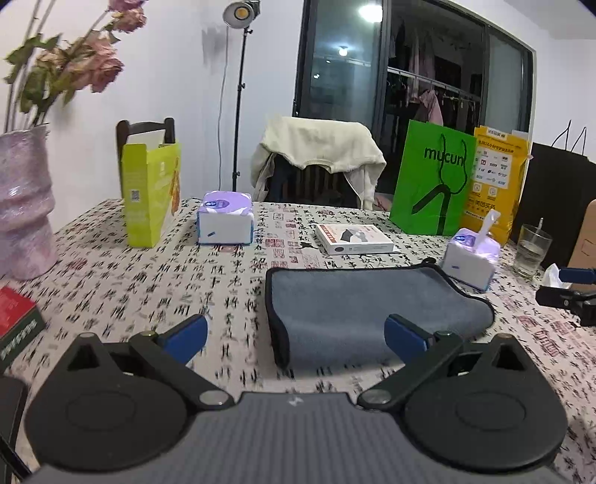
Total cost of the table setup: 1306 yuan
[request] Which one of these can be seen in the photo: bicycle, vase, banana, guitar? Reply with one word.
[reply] Vase
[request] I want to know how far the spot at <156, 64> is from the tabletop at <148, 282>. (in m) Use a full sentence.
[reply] The 3D distance between the spot at <156, 64> and the tabletop at <148, 282> comes to 0.961 meters.
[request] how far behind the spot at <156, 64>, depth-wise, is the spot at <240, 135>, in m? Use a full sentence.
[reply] Along the optical axis, the spot at <240, 135> lies beyond the spot at <156, 64> by 0.825 meters.
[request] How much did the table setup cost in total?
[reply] 1306 yuan
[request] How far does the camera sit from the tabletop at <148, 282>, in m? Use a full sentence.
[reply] The z-distance from the camera to the tabletop at <148, 282> is 0.349 meters.
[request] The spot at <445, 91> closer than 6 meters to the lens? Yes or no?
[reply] Yes.
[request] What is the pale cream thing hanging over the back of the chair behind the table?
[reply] It is a piece of cream-coloured cloth, which looks like a garment or a blanket.
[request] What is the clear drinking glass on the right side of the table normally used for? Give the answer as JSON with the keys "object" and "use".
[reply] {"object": "drinking glass", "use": "holding drinks"}
